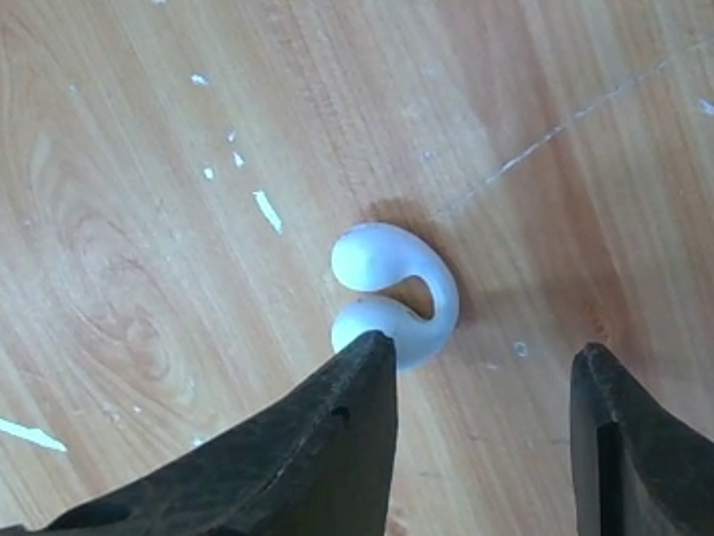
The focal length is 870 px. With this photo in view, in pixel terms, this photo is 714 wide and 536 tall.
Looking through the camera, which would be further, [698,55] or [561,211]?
[561,211]

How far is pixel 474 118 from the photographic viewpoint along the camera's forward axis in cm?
14.2

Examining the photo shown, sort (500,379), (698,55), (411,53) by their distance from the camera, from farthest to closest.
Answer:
(500,379), (411,53), (698,55)

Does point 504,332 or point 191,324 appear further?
point 191,324

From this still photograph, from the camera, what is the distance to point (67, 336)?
21.0 centimetres

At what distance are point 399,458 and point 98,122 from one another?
0.090m

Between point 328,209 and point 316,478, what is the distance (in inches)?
2.92

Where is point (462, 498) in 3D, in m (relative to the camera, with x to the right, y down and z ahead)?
(0.022, 0.048, 0.181)

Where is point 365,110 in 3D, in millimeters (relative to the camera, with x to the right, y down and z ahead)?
(2, -27, 151)

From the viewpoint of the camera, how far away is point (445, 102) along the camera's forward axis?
0.144 metres

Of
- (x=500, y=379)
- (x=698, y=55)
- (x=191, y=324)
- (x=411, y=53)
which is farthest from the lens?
(x=191, y=324)

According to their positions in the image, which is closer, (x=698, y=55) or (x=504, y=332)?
(x=698, y=55)

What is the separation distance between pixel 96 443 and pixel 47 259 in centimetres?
5.0

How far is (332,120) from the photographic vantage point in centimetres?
15.5

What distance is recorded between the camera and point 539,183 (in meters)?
0.142

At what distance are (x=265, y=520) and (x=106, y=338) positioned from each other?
0.134 meters

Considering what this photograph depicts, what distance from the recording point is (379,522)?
0.140 meters

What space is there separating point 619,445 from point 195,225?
10.9 cm

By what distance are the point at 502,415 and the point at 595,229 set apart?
4.5cm

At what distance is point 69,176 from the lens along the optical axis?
0.617 feet

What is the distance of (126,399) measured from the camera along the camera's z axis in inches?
8.35

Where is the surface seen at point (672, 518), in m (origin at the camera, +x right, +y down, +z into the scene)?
(0.026, 0.021, 0.068)

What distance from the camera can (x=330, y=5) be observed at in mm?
145
